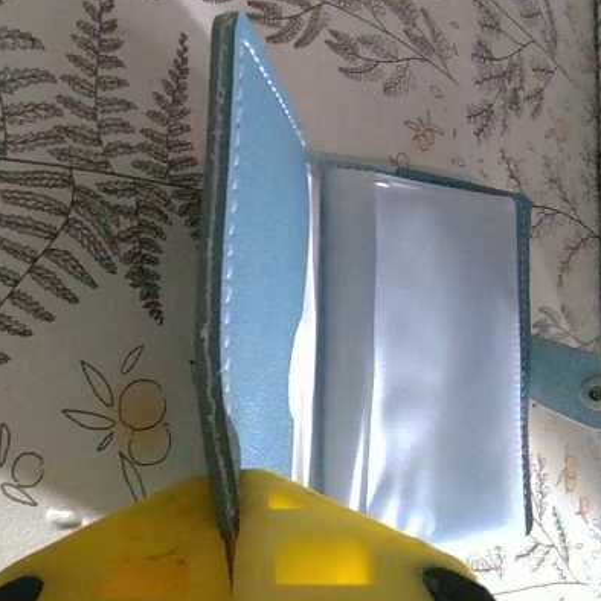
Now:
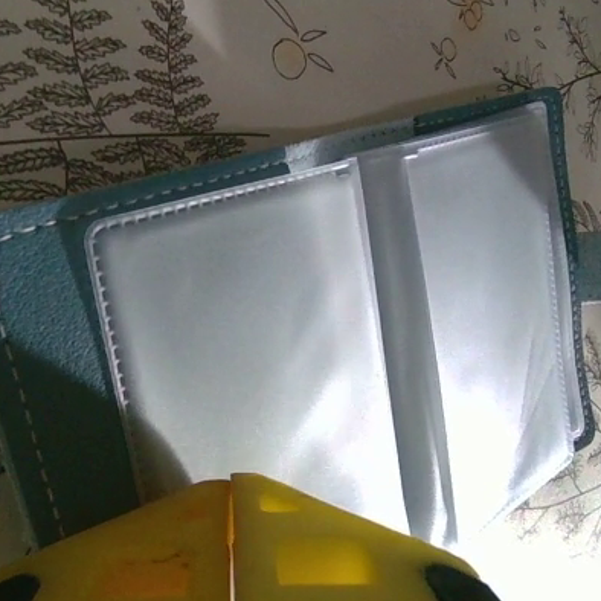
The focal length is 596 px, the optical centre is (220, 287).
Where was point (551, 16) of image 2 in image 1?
[493, 153]
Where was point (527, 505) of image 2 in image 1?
hidden
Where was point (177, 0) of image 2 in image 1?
[182, 82]
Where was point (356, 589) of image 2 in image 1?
on the gripper
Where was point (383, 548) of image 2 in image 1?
on the gripper
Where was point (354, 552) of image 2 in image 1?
on the gripper
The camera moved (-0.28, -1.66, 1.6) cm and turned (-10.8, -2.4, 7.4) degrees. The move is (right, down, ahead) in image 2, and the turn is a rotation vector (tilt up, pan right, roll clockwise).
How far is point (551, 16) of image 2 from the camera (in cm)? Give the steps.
In image 1: (493, 153)
Lens distortion: small
Corrected for the turn = (493, 153) rotated by (10.8, 2.4, -7.4) degrees = (515, -16)
Disparity in x = 515 - 551 = -36 px
Pixels from centre = 515 - 220 = 295 px
Depth = (focal length × move right - pixels from centre × move ahead) / disparity = (596 × (-0.28) - 295 × 1.6) / (-36) = (-166.88 - 472) / (-36) = -638.88 / (-36) = 17.7 cm
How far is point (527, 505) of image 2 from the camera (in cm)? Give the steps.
In image 1: hidden, so can't triangulate
Estimated depth ≈ 17.0 cm
